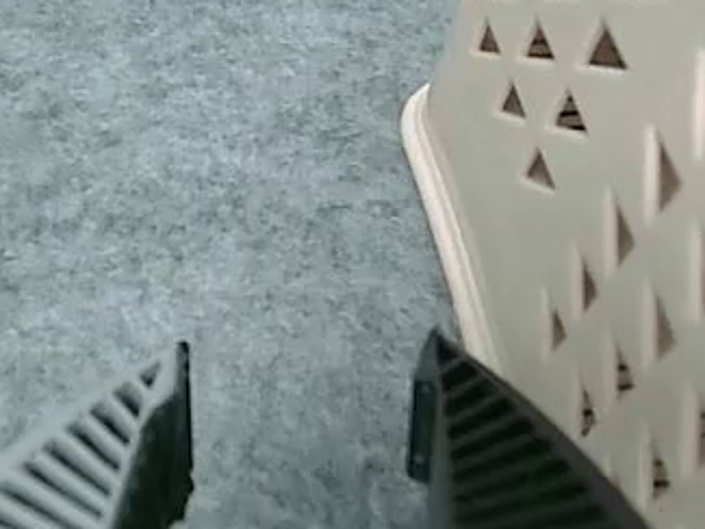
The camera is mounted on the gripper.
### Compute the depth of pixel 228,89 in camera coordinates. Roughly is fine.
Approx. 21 cm

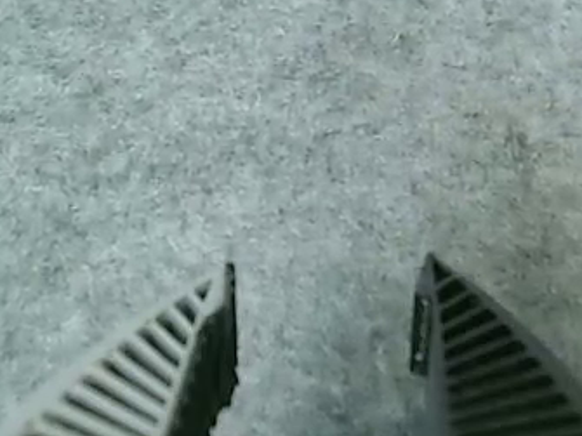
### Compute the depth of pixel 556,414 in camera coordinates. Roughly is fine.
Approx. 9 cm

